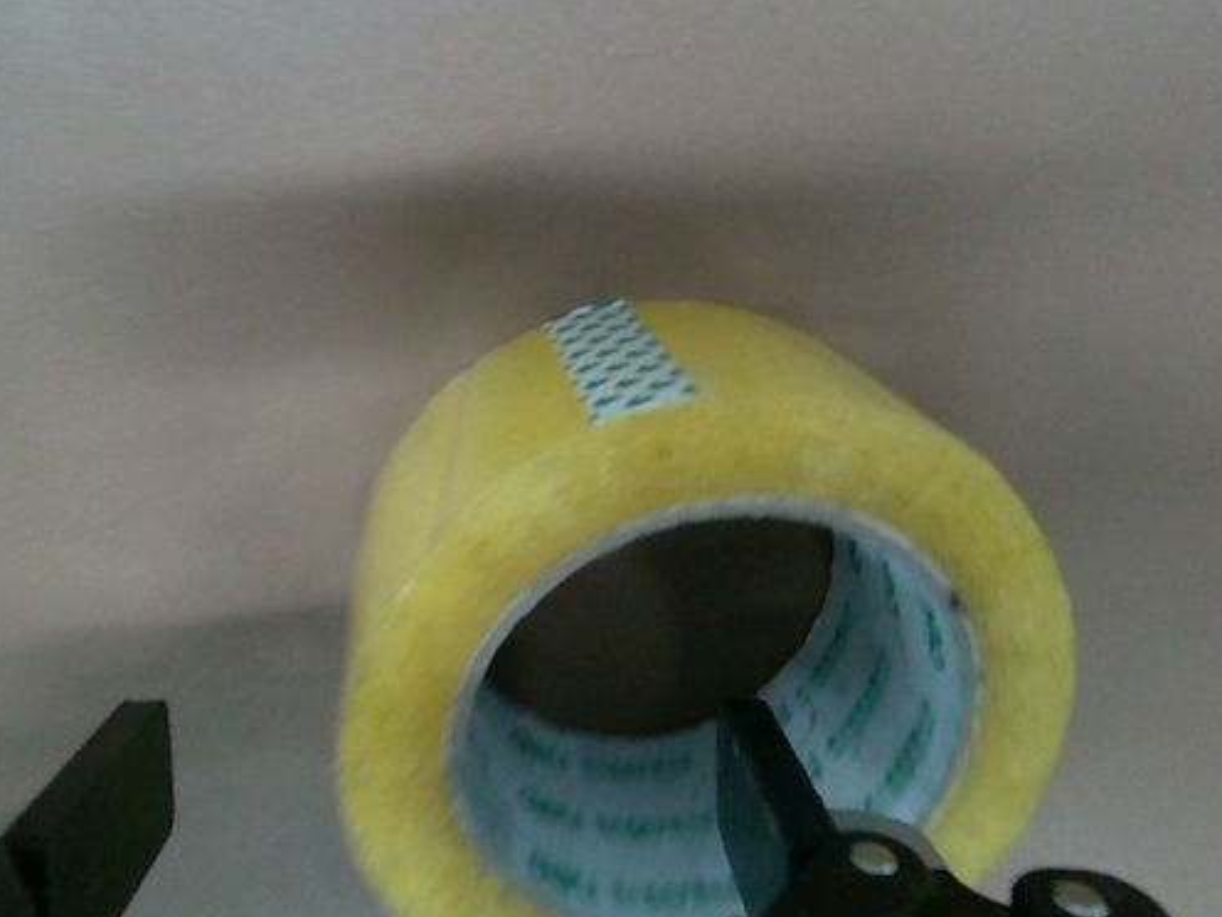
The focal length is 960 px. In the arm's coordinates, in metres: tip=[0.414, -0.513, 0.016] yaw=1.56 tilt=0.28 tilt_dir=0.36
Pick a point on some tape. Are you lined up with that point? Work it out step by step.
Tape: at (659, 513)
Going straight down, the gripper lands at: (445, 724)
Gap right in the image ≈ 0.028 m
Gap up in the image ≈ 0.054 m
Image right, in the arm's axes = (cos(yaw), sin(yaw)) = (cos(1.56), sin(1.56)) = (0.011, 1.000)
Image up, in the arm's axes = (-sin(yaw), cos(yaw)) = (-1.000, 0.011)
Move = gap right × image right + gap up × image up = 0.028 × (0.011, 1.000) + 0.054 × (-1.000, 0.011) = (-0.054, 0.029) m
Goal = tip + move = (0.414, -0.513) + (-0.054, 0.029) = (0.360, -0.484) m
Distance to move = √((-0.054)² + 0.029²) = 0.061 m
Lined up (within 0.02 m)? 0.061 ≥ 0.02, so no
